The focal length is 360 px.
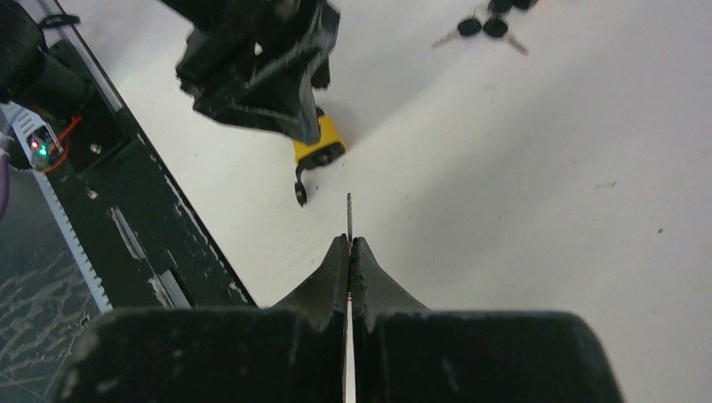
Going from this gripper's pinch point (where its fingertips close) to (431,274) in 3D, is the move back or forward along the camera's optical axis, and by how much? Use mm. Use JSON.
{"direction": "forward", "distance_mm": 167}

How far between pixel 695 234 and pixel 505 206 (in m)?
0.147

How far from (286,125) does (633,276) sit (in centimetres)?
29.6

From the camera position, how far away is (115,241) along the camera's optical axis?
0.374 m

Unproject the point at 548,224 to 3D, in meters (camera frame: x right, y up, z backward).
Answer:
(0.168, -0.019, -0.312)

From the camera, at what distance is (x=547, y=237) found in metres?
0.310

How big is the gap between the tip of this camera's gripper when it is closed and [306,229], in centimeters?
20.3

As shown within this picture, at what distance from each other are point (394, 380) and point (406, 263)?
298mm

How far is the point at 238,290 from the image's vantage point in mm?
341

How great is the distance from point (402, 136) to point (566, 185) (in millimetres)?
153

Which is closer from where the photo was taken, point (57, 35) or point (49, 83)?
point (49, 83)

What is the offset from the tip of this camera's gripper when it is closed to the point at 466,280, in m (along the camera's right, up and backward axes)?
(0.098, -0.050, -0.161)

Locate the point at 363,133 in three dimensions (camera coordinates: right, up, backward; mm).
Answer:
(10, 69, -364)

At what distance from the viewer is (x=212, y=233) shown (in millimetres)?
362

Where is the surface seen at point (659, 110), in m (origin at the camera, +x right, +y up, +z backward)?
(0.275, 0.083, -0.323)

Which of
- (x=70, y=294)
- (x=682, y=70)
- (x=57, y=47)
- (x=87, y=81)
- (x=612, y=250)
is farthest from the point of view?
(x=57, y=47)

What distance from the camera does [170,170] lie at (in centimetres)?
39.2

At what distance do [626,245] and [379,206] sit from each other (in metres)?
0.209

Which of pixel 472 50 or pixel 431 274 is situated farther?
pixel 472 50

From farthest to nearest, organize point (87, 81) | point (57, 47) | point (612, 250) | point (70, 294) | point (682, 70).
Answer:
point (57, 47), point (87, 81), point (70, 294), point (682, 70), point (612, 250)

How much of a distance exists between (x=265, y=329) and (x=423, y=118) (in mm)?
347

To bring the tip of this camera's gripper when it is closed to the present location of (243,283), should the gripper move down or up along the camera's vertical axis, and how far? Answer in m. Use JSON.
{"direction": "down", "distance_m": 0.060}

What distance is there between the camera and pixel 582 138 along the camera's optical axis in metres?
0.328

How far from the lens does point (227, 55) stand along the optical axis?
0.177 metres

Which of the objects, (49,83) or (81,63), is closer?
(49,83)

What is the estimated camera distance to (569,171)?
1.055 ft

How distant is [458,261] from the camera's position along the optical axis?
31.6cm
